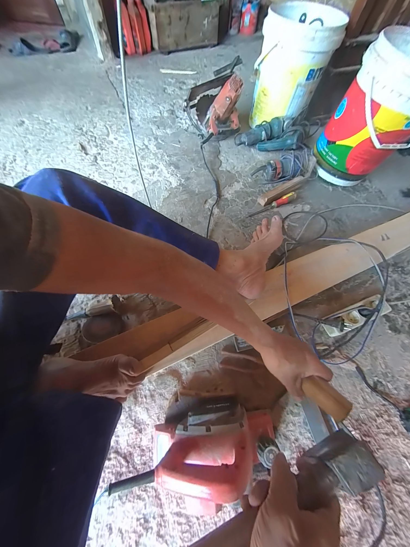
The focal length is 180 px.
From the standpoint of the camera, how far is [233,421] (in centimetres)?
37.6

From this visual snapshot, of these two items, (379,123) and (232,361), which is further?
(379,123)

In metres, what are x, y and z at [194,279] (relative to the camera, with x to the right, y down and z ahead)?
(-0.014, 0.008, 0.240)

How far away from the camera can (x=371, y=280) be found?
62.4cm

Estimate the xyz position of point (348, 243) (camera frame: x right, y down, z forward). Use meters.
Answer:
(0.455, -0.094, 0.585)

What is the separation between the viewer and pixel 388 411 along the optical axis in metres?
0.46

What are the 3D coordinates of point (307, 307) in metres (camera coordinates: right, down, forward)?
(0.319, 0.105, 0.573)

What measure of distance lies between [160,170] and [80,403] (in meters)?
0.84

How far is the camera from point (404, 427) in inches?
17.37

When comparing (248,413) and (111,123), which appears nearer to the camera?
(248,413)

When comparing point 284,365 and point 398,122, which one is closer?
point 284,365

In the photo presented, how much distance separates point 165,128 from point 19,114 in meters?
0.74

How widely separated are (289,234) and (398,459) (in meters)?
0.65

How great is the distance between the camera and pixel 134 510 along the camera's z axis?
380 mm

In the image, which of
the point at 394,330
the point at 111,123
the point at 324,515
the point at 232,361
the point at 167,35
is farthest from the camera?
the point at 167,35

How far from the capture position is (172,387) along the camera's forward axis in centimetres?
47.0

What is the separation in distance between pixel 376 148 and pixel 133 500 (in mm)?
1218

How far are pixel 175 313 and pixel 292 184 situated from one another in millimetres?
715

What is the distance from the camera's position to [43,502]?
188 millimetres

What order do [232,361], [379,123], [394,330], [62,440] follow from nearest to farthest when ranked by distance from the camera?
[62,440]
[232,361]
[394,330]
[379,123]

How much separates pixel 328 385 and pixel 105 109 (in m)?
1.47

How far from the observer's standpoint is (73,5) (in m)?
1.41

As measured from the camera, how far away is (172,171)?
31.83 inches
